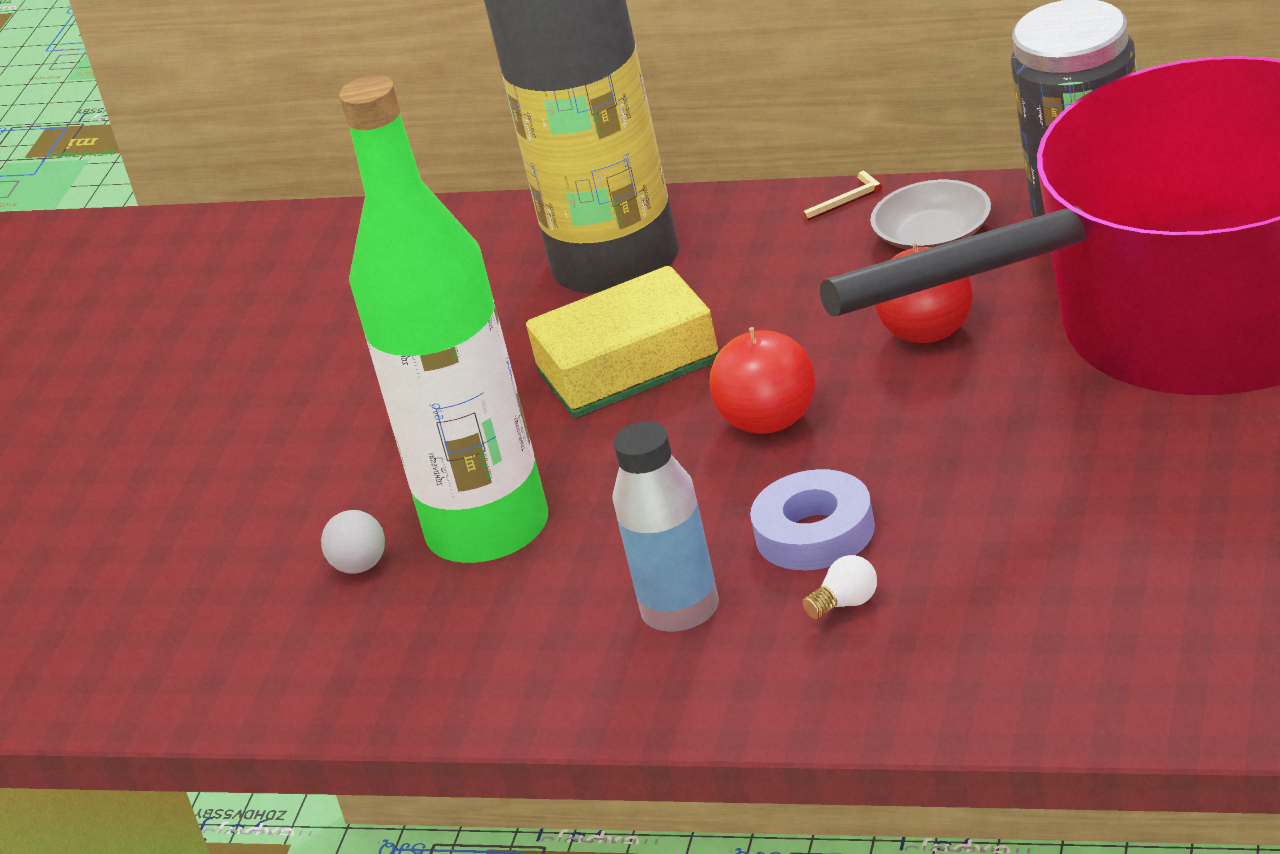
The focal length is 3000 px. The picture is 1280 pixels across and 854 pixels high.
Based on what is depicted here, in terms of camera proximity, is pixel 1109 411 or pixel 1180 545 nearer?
pixel 1180 545

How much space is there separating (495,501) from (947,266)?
29.5cm

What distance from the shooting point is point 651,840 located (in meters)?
2.885

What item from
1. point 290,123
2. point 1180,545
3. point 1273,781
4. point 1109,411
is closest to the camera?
point 1273,781

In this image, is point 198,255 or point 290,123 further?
point 290,123

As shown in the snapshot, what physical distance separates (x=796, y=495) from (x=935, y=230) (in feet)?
0.984

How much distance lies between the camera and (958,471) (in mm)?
1756

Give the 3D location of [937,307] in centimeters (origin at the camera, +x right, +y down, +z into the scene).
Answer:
(18.2, -7.3, 183.4)

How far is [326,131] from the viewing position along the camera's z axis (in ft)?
8.138

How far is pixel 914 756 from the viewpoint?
5.136 ft

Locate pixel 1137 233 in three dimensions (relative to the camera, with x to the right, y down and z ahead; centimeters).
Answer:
(28.4, -11.1, 171.6)

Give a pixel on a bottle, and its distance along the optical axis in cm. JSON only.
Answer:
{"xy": [437, 348], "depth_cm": 168.6}

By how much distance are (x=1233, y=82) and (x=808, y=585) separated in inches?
17.26

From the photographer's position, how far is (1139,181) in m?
1.897

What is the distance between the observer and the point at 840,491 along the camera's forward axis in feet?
5.677

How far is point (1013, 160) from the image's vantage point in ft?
7.704

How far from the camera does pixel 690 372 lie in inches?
74.42

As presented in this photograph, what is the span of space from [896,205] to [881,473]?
0.914 feet
